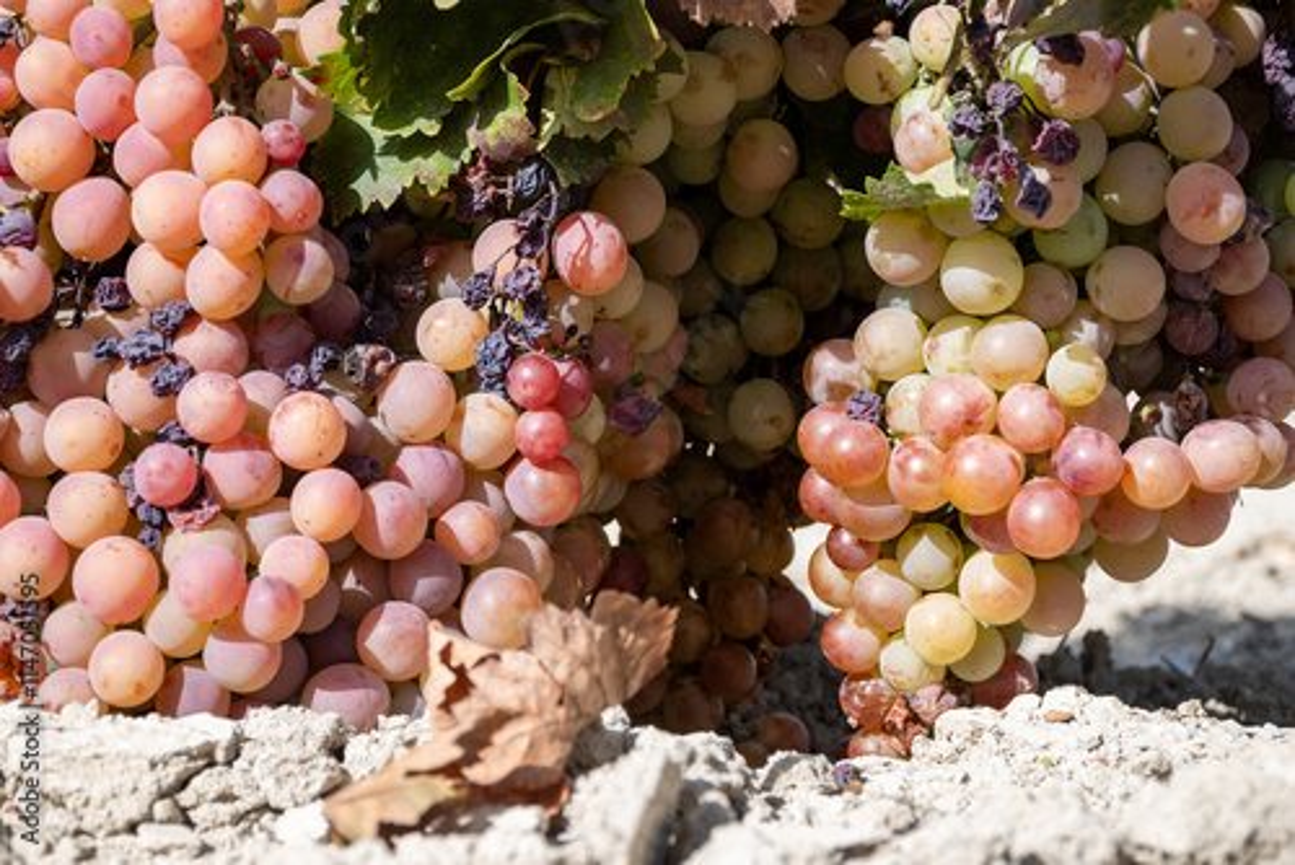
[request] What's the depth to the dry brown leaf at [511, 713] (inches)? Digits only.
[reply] 17.2
